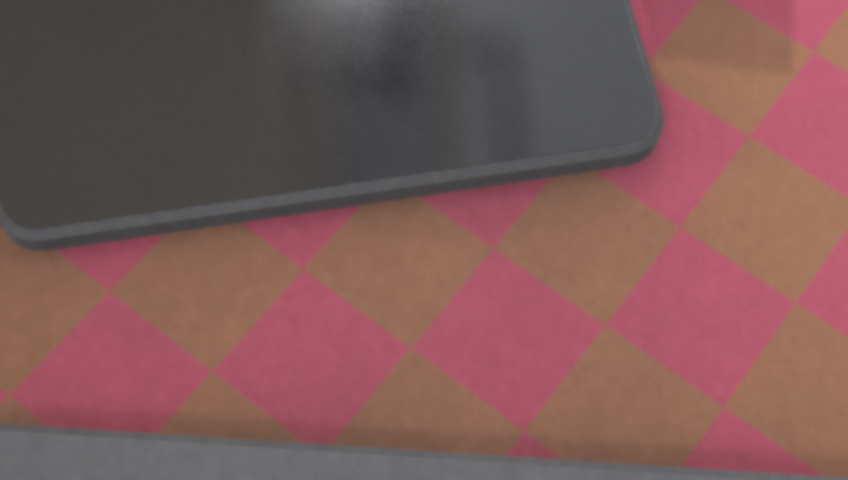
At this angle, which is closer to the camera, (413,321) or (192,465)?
(192,465)

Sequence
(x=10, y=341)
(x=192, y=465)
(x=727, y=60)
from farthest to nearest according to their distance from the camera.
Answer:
(x=727, y=60), (x=10, y=341), (x=192, y=465)

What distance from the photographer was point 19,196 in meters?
0.256

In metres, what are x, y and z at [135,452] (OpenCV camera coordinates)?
(-0.053, 0.039, 0.229)

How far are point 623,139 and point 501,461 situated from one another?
3.01 inches

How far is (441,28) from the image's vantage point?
275 mm

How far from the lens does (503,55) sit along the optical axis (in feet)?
0.893

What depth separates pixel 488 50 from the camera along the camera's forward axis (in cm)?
27.3

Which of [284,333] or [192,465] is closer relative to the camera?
[192,465]

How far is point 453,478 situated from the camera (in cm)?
22.7

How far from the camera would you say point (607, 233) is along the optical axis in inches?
10.35

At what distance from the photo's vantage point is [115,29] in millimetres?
274

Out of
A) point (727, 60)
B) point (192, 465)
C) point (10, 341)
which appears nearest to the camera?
point (192, 465)

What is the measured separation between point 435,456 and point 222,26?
0.358 feet

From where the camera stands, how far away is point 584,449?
242 millimetres

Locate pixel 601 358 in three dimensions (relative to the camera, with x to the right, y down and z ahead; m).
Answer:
(0.036, 0.024, 0.251)

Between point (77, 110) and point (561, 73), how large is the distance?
10.5cm

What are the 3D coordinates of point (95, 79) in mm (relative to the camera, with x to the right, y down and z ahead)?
(-71, -35, 268)

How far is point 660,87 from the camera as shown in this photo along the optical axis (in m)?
0.279

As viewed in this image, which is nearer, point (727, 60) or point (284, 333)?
point (284, 333)

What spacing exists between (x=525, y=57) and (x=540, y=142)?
22mm

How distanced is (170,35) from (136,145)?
0.093 feet

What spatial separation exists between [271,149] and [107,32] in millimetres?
48
